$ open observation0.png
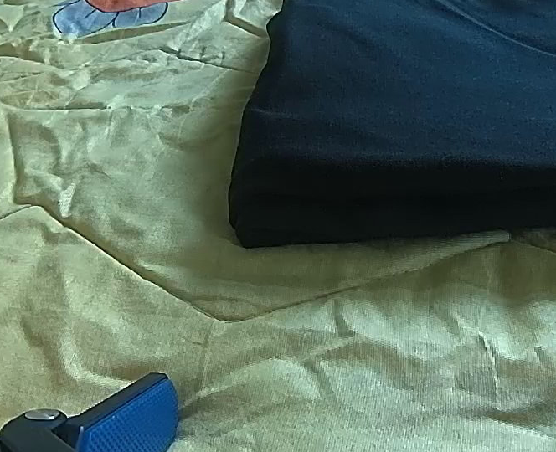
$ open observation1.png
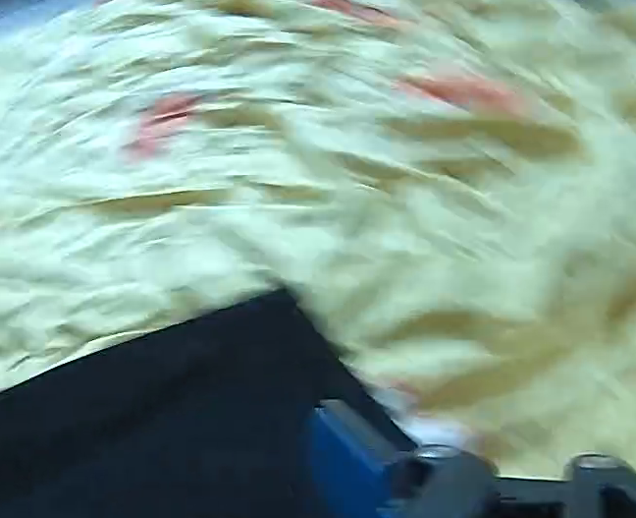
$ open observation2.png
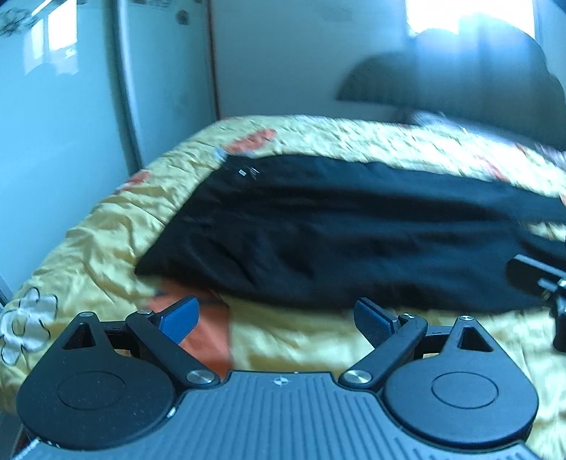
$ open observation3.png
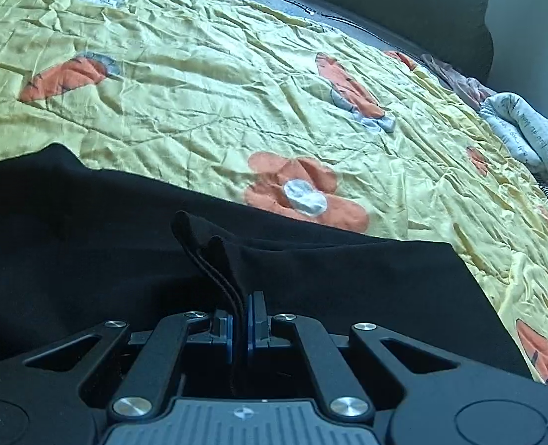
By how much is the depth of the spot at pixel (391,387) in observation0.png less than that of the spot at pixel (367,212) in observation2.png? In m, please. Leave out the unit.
0.173
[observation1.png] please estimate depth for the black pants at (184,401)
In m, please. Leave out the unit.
0.256
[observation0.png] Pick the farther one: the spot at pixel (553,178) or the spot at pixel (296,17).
spot at pixel (296,17)
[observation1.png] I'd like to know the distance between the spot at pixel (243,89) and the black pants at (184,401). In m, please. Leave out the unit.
0.274
